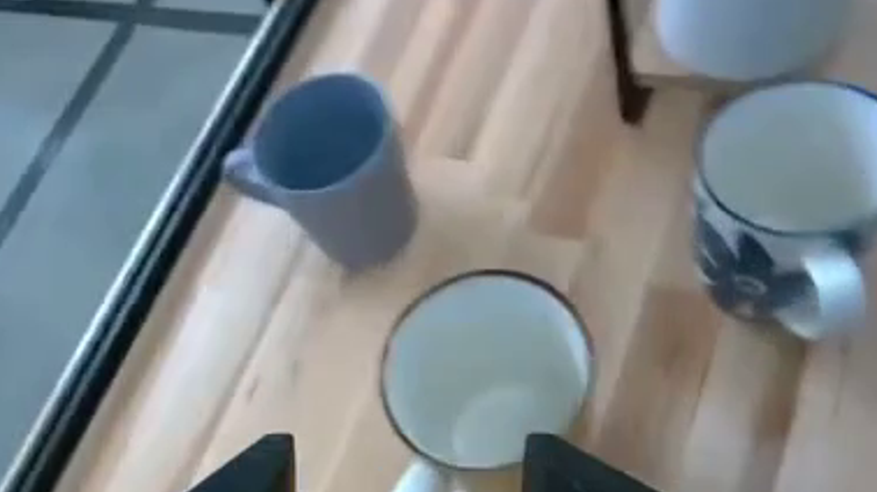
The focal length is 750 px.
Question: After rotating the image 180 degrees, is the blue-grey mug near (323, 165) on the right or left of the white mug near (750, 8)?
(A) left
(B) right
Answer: (B)

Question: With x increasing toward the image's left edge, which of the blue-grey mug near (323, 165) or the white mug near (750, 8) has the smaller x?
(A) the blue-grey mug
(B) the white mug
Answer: (B)

